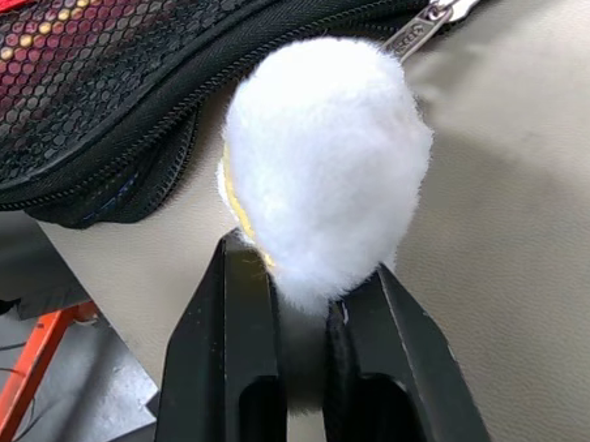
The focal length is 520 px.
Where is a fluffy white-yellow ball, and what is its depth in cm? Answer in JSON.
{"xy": [325, 155], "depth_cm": 6.4}
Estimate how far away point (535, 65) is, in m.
0.12
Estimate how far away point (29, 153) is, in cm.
14.3
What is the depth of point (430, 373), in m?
0.06
